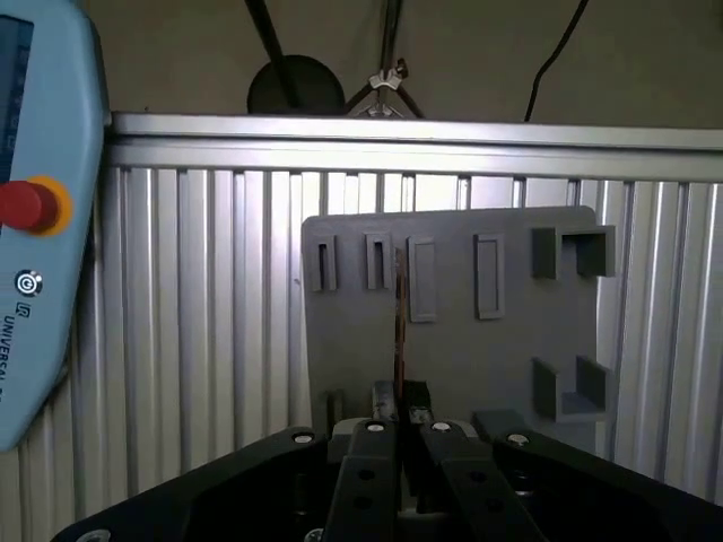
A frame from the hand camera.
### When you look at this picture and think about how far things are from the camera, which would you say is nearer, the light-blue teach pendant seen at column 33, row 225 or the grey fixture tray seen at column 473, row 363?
The light-blue teach pendant

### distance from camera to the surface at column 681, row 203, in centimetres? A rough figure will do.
Around 32 cm

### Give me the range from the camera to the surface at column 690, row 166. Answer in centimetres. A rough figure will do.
Around 32 cm

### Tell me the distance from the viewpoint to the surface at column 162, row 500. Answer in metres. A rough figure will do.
Around 0.08 m

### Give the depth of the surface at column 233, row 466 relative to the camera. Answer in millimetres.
Around 98 mm

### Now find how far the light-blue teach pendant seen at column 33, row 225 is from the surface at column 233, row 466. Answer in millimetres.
Around 238 mm

